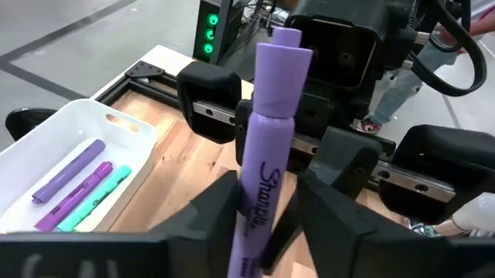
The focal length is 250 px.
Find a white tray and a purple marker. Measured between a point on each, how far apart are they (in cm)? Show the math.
White tray: pixel (46, 134), depth: about 33.3 cm
Purple marker: pixel (267, 116), depth: about 8.4 cm
Offset in the image plane: about 27.9 cm
Depth offset = 33.3 - 8.4 = 24.9 cm
Straight-line distance = sqrt(offset in the image plane^2 + depth offset^2) = sqrt(27.9^2 + 24.9^2) = 37.4 cm
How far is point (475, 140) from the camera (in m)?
0.117
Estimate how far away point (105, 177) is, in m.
0.370
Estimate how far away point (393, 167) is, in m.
0.138
